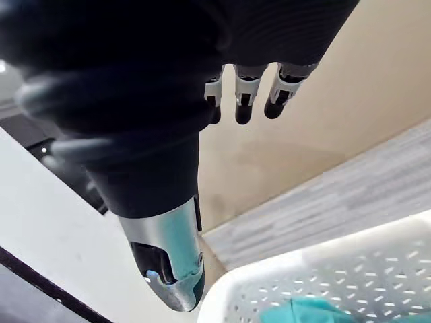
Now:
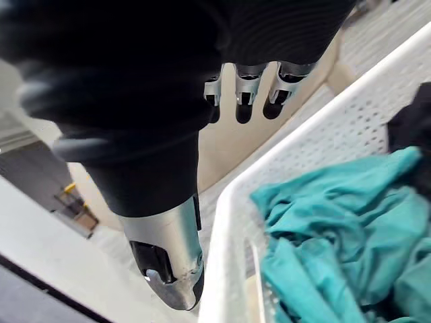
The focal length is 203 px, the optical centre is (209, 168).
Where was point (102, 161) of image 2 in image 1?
on the gripper
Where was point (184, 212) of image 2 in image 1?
on the gripper
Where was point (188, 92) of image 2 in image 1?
on the gripper
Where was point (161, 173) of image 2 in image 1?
on the gripper
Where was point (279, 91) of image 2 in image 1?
on the gripper
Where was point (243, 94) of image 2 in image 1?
on the gripper
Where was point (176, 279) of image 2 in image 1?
on the gripper
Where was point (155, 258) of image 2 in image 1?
on the gripper
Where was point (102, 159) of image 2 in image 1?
on the gripper
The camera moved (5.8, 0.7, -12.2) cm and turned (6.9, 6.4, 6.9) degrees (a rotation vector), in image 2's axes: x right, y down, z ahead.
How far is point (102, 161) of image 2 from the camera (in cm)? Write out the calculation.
In image 1: it moves with the camera, so can't triangulate
Estimated depth: about 4.6 cm
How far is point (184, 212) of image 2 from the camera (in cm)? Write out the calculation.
In image 1: it moves with the camera, so can't triangulate
Estimated depth: about 6.3 cm
